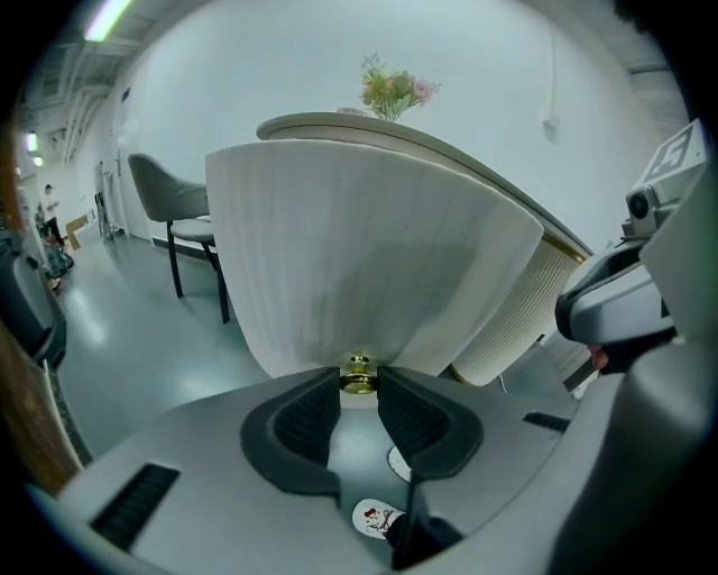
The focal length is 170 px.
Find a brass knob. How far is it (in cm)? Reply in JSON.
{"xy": [357, 382], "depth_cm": 9.6}
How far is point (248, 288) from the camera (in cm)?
9.6
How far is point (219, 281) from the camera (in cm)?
63.8
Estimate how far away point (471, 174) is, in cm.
19.9
